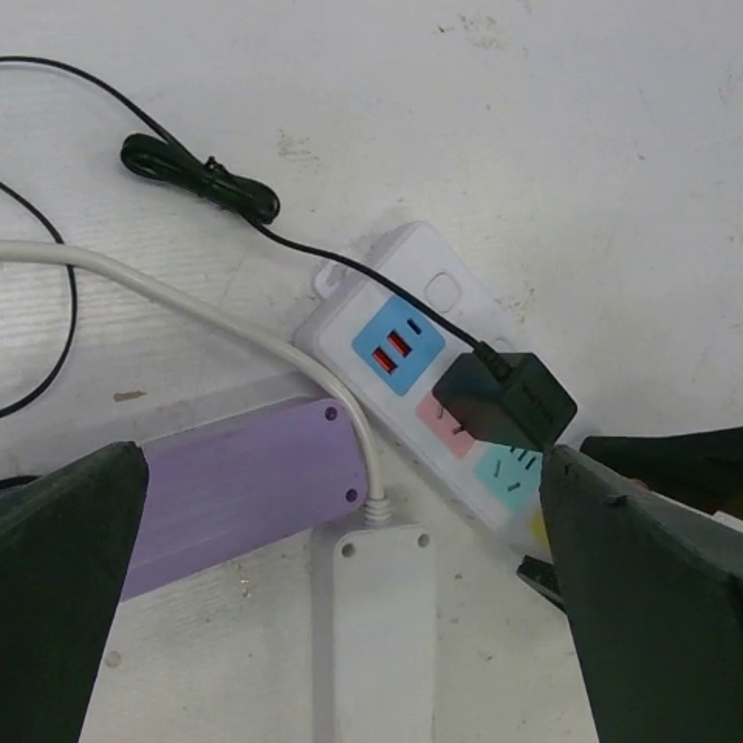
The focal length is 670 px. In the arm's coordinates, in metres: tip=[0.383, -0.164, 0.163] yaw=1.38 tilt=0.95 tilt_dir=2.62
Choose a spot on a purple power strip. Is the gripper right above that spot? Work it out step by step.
Purple power strip: at (237, 488)
Spot straight below the gripper: (217, 418)
Offset right in the image ≈ 0.005 m
Offset up in the image ≈ -0.027 m
Image right, in the arm's axes = (cos(yaw), sin(yaw)) = (cos(1.38), sin(1.38)) = (0.190, 0.982)
Image up, in the arm's axes = (-sin(yaw), cos(yaw)) = (-0.982, 0.190)
Move = offset right × image right + offset up × image up = 0.005 × (0.190, 0.982) + (-0.027) × (-0.982, 0.190) = (0.027, 0.000) m
Target = tip + move = (0.383, -0.164) + (0.027, 0.000) = (0.410, -0.164) m
Length of the move = √(0.027² + 0.000²) = 0.027 m
Lined up (within 0.02 m)? 0.027 ≥ 0.02, so no
